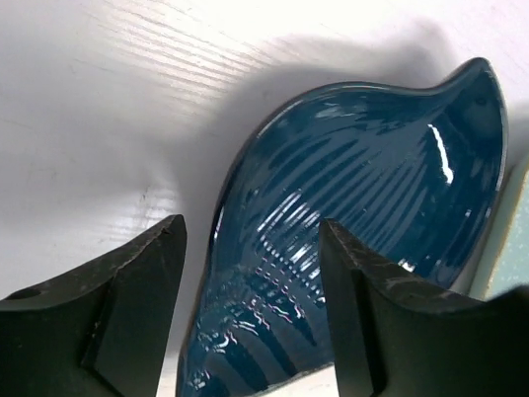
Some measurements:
**Is the gripper going to be short of the teal leaf plate at (x=370, y=190) even after moving 84 mm in the direction it points? True or false?**
False.

**Would the tool's pointing direction hit within 30 mm of the teal leaf plate at (x=370, y=190)? True or false?**
False.

